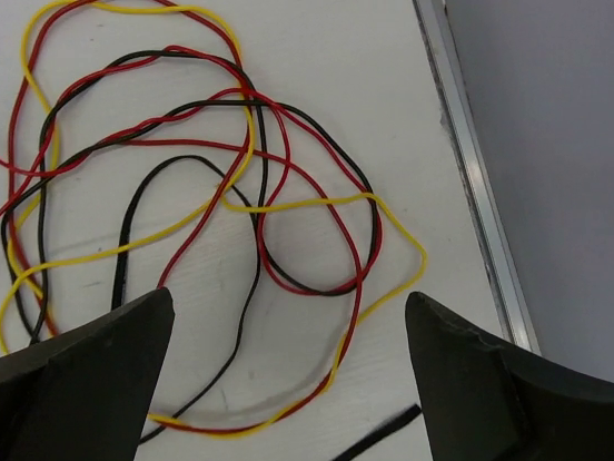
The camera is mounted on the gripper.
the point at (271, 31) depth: 28 centimetres
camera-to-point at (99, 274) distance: 27 centimetres
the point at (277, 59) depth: 28 centimetres
